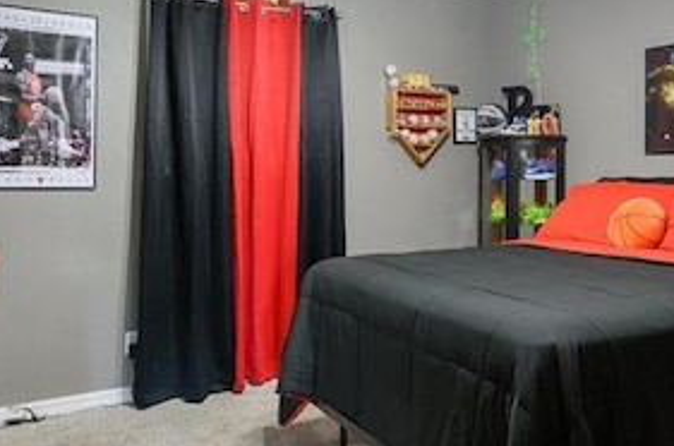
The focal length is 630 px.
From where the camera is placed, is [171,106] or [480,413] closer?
[480,413]

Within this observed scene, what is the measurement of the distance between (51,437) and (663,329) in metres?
2.61

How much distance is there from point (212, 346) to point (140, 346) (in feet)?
1.19

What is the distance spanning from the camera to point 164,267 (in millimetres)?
3301

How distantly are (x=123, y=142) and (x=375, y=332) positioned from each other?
1.89m

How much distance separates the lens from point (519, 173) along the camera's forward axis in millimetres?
3846

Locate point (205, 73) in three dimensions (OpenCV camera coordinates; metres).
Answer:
(-0.70, -0.83, 3.36)

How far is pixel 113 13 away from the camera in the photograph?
127 inches

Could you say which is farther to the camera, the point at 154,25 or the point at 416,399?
the point at 154,25

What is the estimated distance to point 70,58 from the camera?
3.15 metres

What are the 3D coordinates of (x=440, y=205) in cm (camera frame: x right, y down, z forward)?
(72, -14, 425)

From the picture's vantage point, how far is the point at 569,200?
129 inches

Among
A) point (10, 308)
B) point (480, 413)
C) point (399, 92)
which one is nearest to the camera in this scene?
point (480, 413)

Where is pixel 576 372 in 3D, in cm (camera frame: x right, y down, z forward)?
(58, 35, 150)

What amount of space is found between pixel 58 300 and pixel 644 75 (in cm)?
331

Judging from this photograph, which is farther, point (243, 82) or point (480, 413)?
point (243, 82)

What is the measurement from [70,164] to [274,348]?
1.48 m

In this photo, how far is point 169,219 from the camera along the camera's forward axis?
332cm

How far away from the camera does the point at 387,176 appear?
13.3 feet

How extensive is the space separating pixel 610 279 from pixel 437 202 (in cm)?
215

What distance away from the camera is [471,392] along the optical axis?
172 centimetres

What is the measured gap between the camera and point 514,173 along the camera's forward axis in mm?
3837

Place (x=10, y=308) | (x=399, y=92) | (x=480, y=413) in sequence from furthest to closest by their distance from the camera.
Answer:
(x=399, y=92) → (x=10, y=308) → (x=480, y=413)
